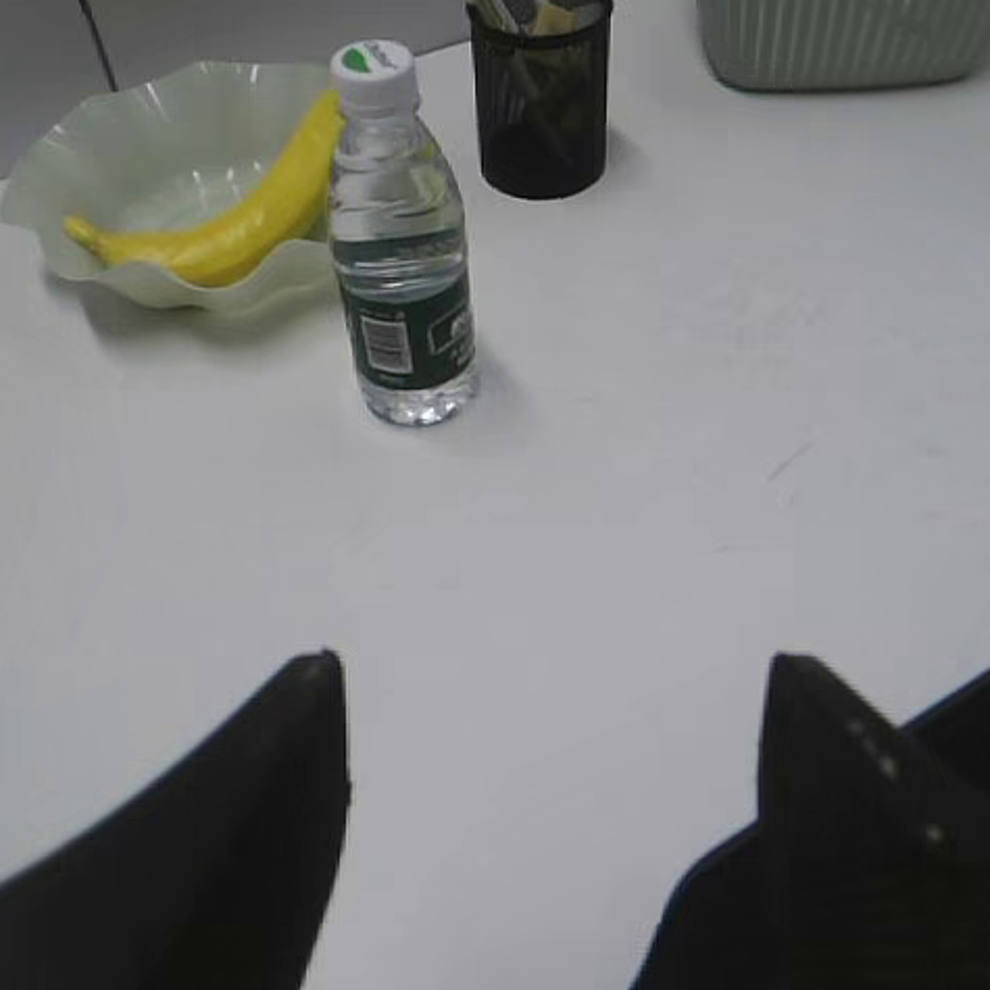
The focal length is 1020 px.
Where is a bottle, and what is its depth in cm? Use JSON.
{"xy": [394, 203], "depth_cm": 40.7}
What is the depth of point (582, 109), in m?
0.587
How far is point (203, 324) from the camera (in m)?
0.547
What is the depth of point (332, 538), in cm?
44.6
